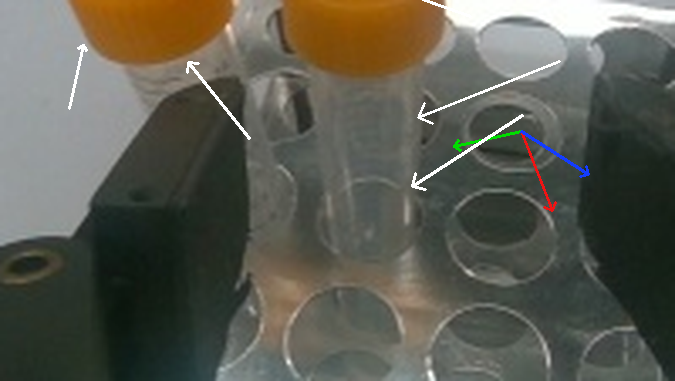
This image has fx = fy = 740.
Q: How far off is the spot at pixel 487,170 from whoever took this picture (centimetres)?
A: 13.9 centimeters
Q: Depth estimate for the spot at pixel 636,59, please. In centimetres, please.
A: 15.2 centimeters
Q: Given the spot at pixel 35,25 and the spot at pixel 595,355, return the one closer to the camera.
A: The spot at pixel 595,355
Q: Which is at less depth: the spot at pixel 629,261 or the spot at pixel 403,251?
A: The spot at pixel 629,261
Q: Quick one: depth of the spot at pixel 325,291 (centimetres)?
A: 12.9 centimeters
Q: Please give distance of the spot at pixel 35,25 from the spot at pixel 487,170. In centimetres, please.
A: 20.2 centimeters
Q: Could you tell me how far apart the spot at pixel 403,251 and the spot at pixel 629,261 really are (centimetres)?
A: 4.7 centimeters
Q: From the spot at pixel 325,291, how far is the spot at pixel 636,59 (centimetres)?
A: 8.3 centimeters
